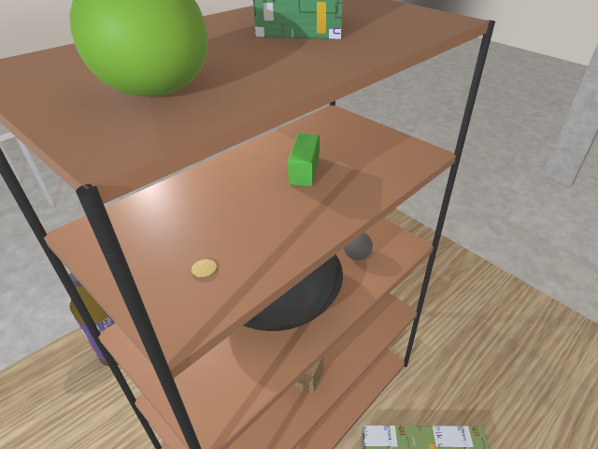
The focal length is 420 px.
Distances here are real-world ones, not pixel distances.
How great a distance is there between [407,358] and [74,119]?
0.69m

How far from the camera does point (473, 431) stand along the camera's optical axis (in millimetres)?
647

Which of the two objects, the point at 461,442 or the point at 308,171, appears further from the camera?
the point at 461,442

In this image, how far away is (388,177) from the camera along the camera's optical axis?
1.521 ft

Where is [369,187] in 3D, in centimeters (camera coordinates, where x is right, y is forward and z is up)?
(7.6, 44.9, 4.0)

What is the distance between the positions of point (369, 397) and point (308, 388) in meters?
0.20

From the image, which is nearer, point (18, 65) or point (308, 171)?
point (18, 65)

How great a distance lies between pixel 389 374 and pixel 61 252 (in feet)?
1.95

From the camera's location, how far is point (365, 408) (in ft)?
2.37

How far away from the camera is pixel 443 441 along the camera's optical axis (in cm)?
63.9

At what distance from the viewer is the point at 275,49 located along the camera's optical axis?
1.108ft

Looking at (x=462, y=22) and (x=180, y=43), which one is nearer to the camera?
(x=180, y=43)

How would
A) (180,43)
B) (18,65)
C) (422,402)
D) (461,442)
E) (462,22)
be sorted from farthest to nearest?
1. (422,402)
2. (461,442)
3. (462,22)
4. (18,65)
5. (180,43)

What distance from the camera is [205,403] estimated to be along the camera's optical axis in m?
0.43

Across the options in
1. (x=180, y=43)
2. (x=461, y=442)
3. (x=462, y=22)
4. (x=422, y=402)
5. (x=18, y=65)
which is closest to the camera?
(x=180, y=43)

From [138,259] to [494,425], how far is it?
2.145 ft

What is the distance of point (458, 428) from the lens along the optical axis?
65.2 cm

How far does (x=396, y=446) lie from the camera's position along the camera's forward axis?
636 millimetres

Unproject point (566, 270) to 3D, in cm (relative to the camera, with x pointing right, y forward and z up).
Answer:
(126.6, 190.8, -21.9)

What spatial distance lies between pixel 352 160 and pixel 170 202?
0.680 feet

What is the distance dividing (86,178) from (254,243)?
0.20 metres

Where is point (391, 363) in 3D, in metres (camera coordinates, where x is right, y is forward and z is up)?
(0.175, 0.787, -0.262)

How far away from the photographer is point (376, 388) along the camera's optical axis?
2.458 ft
